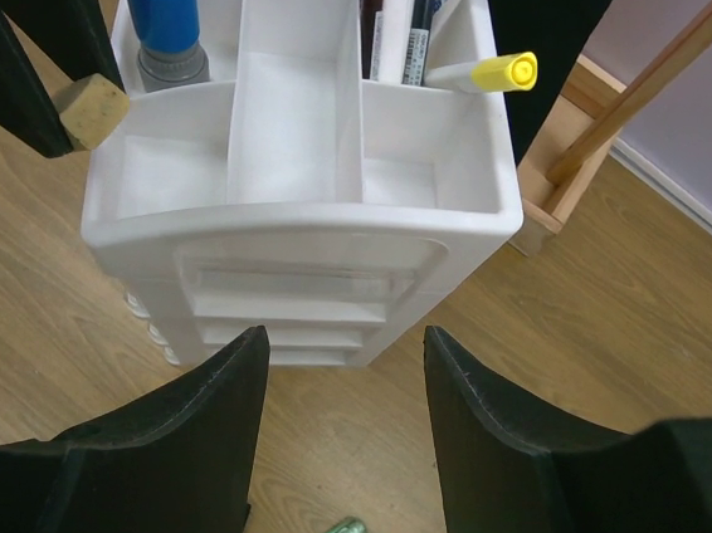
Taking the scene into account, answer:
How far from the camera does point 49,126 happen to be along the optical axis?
0.463 feet

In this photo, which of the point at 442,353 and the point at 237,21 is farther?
the point at 237,21

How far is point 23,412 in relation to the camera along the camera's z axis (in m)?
0.362

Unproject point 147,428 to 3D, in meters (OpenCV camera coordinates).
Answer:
(-0.033, 0.026, 0.078)

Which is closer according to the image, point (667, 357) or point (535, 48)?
point (535, 48)

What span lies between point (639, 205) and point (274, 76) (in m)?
0.475

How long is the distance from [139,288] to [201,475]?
0.157 m

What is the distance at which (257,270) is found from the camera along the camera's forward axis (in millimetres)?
224

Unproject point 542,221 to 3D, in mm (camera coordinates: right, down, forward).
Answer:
(173, -41, 455)

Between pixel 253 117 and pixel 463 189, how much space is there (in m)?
0.112

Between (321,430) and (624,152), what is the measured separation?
485mm

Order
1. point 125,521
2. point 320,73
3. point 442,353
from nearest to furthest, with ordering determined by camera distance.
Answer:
1. point 125,521
2. point 442,353
3. point 320,73

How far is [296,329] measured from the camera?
1.043 ft

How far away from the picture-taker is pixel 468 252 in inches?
7.94

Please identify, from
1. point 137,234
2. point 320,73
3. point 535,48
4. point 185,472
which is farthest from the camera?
point 535,48

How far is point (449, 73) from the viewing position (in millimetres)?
219

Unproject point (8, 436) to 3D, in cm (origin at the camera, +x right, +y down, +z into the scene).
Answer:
(-25.1, 12.3, 35.4)

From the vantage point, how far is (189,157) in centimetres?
23.8

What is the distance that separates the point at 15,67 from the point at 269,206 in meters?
0.081

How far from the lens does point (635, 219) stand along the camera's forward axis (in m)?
0.552

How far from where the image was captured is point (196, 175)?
0.236 meters

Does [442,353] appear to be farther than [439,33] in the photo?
No

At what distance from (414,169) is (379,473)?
0.256 m
